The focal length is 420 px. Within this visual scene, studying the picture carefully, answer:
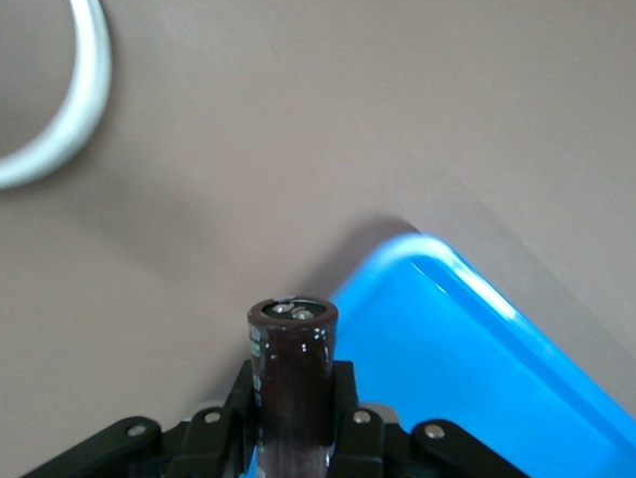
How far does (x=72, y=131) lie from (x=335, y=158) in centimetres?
15.4

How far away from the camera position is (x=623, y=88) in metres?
0.29

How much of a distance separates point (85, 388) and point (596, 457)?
410mm

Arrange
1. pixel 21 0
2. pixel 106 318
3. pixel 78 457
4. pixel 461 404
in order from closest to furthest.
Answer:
pixel 78 457, pixel 21 0, pixel 106 318, pixel 461 404

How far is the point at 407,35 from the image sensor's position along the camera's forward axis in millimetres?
265

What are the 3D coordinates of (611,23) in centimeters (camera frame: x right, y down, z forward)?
(19.7, -14.4, 27.8)

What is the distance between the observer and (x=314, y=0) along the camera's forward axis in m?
0.25

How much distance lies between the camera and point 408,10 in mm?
261

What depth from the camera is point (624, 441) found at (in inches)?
12.88

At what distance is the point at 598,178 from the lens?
0.987 feet

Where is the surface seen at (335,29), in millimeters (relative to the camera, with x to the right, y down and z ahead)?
(11, -129, 259)

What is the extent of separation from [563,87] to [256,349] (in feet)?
0.91

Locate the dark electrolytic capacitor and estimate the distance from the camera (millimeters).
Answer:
(292, 394), 126 millimeters

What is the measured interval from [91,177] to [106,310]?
0.09m

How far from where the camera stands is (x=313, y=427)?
0.13m

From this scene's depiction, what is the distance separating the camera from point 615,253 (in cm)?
31.6

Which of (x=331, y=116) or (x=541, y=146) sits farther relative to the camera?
(x=541, y=146)
